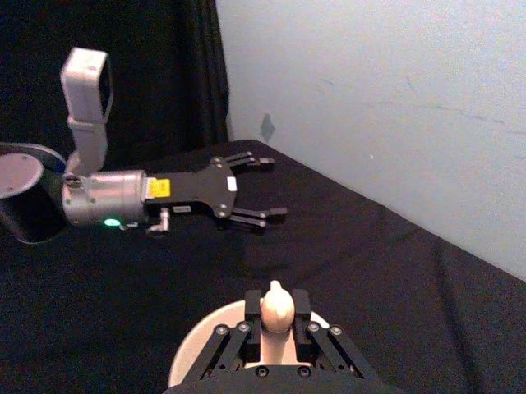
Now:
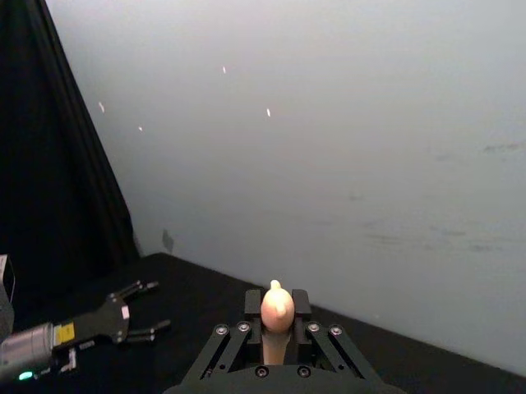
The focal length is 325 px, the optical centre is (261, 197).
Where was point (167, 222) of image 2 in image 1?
[272, 105]
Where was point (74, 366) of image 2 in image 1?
[165, 228]
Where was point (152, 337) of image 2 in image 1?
[262, 223]
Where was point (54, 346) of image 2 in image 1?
[146, 199]
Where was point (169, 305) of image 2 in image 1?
[262, 197]
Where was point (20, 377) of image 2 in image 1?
[106, 223]
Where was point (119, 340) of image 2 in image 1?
[222, 214]
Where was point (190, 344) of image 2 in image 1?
[286, 245]
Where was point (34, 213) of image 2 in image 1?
[134, 62]
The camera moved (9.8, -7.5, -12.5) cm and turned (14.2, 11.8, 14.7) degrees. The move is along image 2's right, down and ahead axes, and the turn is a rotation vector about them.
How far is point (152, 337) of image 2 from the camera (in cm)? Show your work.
Match in image 1: (262, 223)
Lens distortion: small
Corrected for the turn = (262, 223) rotated by (-14.2, -11.8, -14.7) degrees = (211, 316)
Shift in x = 211 - 152 = 59 px
Pixels from centre = 211 - 261 = -50 px
Depth = (focal length * move right - pixels from centre * move ahead) / shift = (325 * 9.8 - (-50) * (-12.5)) / 59 = (3185 - 625) / 59 = 2560 / 59 = 43.4 cm
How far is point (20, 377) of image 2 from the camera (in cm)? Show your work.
Match in image 1: (106, 223)
Lens distortion: small
Corrected for the turn = (106, 223) rotated by (-14.2, -11.8, -14.7) degrees = (24, 375)
Shift in x = 24 - 20 = 4 px, too small to triangulate
Depth by eye ~ 40.0 cm
